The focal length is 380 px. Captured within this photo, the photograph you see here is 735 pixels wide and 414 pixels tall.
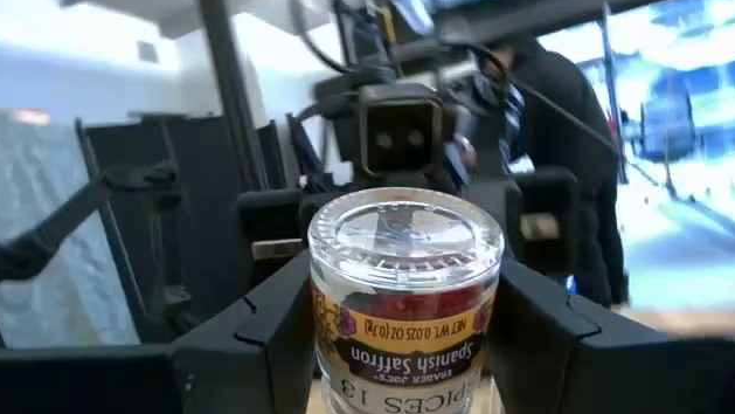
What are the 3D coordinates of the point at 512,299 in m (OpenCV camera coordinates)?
(0.032, 0.021, 0.085)

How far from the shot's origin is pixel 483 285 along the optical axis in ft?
0.238

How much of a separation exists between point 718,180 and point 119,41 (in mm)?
5805

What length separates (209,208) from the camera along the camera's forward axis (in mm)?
3122

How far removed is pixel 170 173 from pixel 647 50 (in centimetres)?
467.0

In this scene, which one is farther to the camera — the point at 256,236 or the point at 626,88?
the point at 626,88

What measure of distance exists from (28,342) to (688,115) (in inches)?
213.20

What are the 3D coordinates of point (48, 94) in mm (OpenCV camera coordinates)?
(-2486, -878, 2891)

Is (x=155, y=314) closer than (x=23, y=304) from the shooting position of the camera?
Yes

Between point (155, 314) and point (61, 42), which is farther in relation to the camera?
point (61, 42)

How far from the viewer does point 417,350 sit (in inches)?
2.84

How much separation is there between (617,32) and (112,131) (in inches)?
183.09

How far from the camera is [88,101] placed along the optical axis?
3.105 m

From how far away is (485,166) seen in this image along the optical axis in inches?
20.38

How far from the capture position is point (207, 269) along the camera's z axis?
299.6cm

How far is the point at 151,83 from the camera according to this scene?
3.546 m

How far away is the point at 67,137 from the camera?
235.6 cm

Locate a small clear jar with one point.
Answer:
(402, 311)
